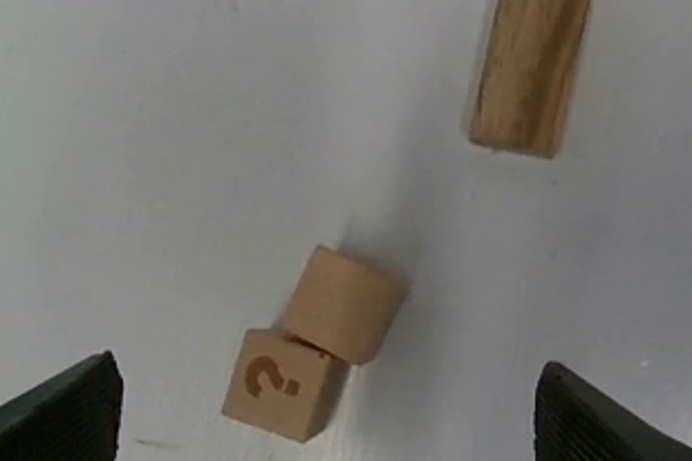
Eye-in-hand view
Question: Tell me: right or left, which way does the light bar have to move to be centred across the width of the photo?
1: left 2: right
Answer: 1: left

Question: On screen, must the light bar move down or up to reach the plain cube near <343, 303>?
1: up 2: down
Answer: 2: down

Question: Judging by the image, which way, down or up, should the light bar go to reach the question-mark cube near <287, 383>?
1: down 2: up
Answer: 1: down

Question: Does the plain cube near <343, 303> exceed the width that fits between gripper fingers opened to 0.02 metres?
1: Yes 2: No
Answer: 1: Yes

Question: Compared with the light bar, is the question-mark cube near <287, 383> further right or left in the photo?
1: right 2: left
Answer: 2: left

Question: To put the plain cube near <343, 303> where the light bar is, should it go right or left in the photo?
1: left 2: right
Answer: 2: right

